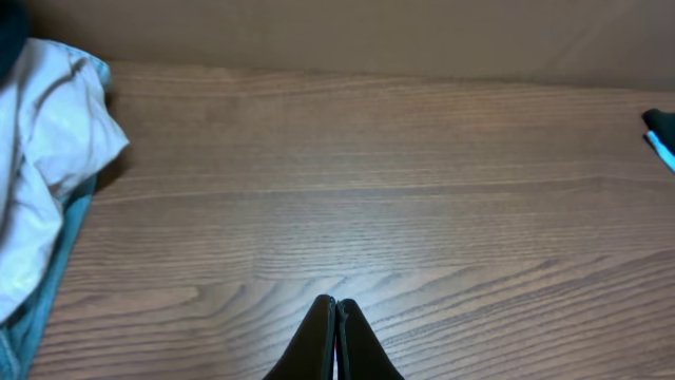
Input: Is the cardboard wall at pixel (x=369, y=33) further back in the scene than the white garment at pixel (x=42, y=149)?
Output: Yes
